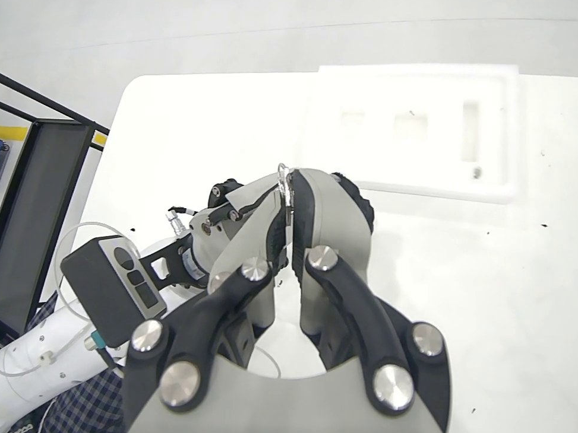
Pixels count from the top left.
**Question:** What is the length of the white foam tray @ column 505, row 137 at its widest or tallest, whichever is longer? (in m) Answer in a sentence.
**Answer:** The overall length of the white foam tray @ column 505, row 137 works out to 0.317 m.

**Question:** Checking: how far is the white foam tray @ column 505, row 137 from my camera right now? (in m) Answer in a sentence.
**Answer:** The white foam tray @ column 505, row 137 lies at roughly 0.394 m from the camera.

